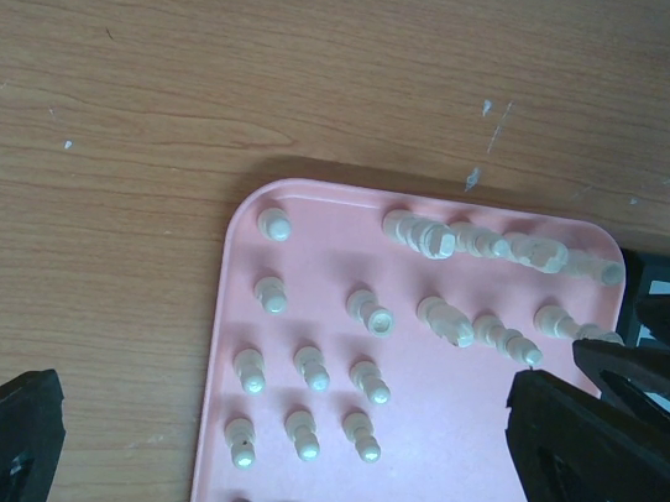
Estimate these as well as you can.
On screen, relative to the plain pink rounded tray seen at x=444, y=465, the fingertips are higher.
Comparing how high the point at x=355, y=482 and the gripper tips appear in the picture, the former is lower.
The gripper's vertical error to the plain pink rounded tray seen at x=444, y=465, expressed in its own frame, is 6.7 in down.
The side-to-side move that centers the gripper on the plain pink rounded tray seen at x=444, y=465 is 3.6 in right.
